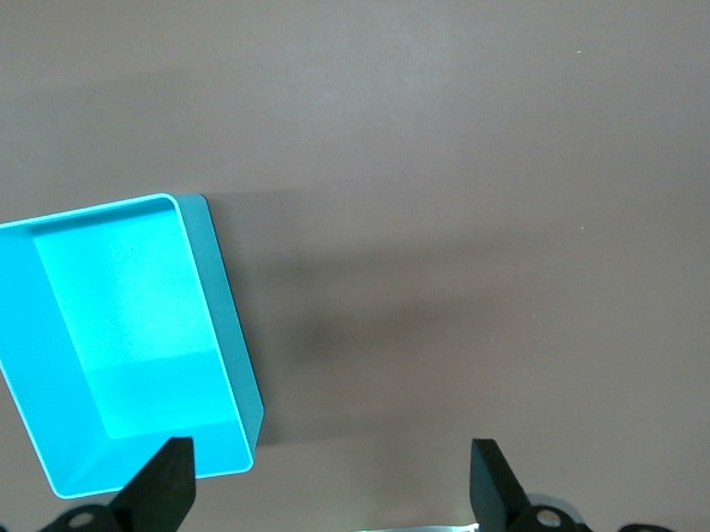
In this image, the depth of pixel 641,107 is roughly 50.2 centimetres.
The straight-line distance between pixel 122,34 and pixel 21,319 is 33.2 centimetres.
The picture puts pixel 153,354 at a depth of 60.1 centimetres.
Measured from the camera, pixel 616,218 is 53.7 centimetres away.
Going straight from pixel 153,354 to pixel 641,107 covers 64.5 centimetres.
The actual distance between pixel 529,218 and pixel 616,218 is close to 10.2 centimetres.
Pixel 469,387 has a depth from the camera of 60.5 centimetres.
